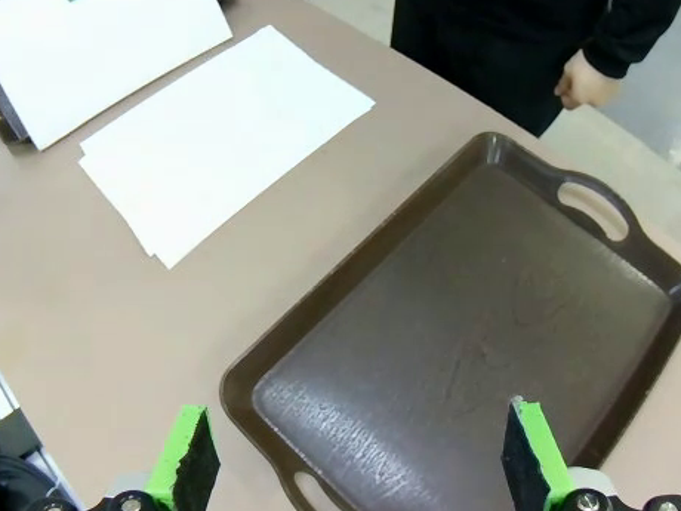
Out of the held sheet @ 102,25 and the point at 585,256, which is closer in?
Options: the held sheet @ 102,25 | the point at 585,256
the point at 585,256
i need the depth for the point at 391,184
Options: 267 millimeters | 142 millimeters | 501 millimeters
501 millimeters
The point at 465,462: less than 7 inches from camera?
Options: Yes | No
No
